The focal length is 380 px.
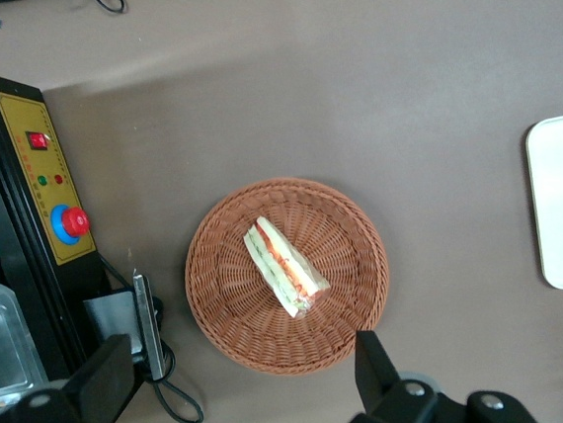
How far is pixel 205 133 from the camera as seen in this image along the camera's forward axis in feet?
1.922

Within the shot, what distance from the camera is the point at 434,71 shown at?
0.559 meters

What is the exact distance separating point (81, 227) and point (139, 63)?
0.256 m

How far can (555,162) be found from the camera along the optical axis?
1.848ft

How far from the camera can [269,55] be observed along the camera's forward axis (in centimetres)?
56.8

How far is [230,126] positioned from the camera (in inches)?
22.93

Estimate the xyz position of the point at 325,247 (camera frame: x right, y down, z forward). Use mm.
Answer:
(67, 55, 584)

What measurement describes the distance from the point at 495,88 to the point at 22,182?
2.167 feet

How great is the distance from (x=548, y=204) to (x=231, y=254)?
493 mm

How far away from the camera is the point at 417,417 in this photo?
0.092 m

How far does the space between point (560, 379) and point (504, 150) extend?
0.386m

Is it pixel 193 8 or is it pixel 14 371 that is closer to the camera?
pixel 14 371

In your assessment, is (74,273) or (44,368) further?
(74,273)

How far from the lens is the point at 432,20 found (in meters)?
0.550

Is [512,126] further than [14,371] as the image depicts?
Yes

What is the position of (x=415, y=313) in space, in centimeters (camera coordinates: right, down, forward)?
(21.5, 16.4, 60.6)

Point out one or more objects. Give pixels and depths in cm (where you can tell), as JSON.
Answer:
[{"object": "round reddish-brown basket", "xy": [221, 304], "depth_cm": 60.1}, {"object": "coiled cable", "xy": [167, 403]}, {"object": "red button", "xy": [76, 222], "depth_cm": 53.8}, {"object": "sandwich", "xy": [282, 265], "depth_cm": 50.6}]

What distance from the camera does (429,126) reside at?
569 millimetres
